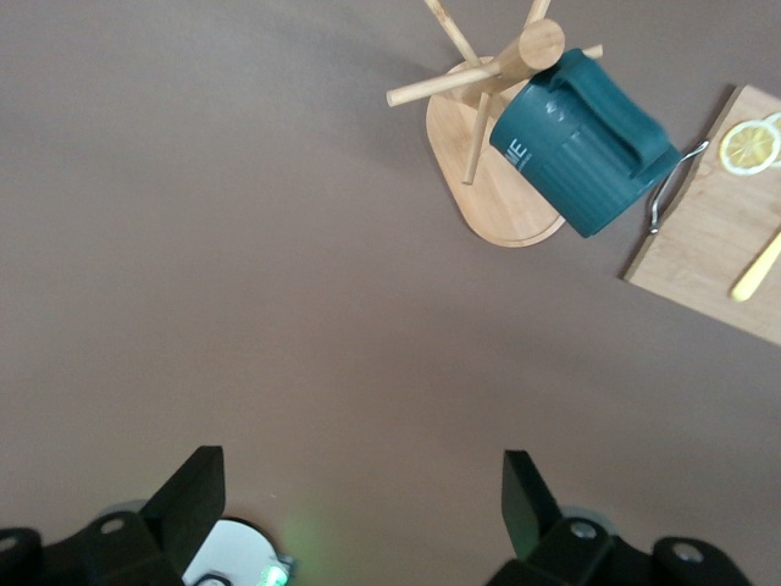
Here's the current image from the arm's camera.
Question: whats the distance gripper tips -> the cup @ <585, 145>
[1] 46.1 cm [2] 23.0 cm
Answer: 2

